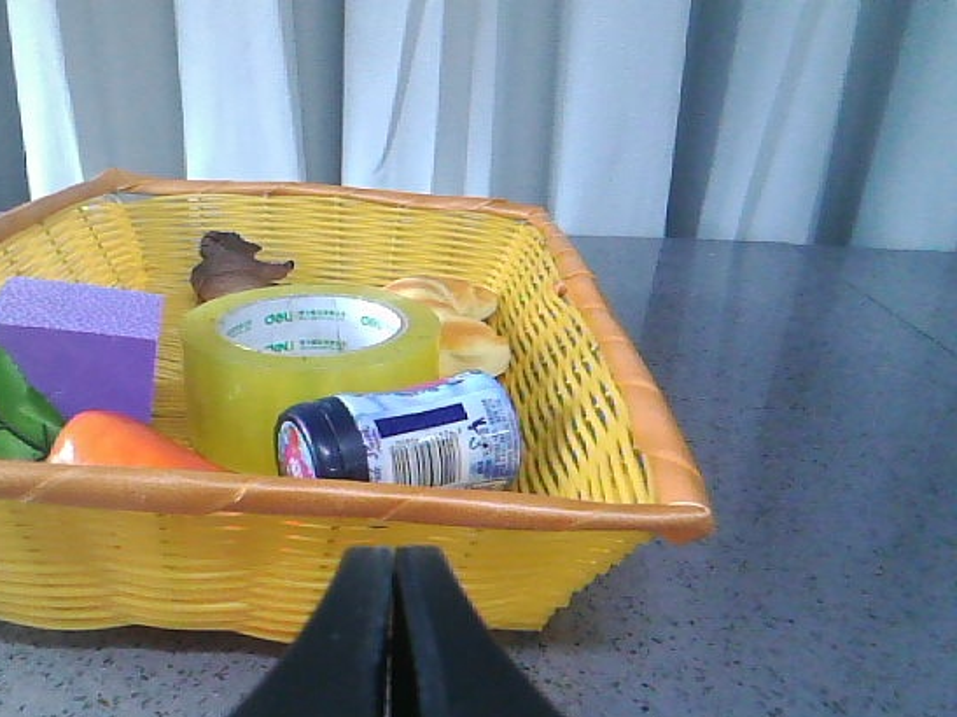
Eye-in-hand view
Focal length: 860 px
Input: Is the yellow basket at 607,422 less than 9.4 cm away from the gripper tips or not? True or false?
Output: false
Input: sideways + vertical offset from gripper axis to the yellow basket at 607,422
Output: right 7.0 cm and down 4.1 cm
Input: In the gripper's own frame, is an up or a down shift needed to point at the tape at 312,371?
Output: down
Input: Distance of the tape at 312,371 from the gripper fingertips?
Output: 21.6 cm
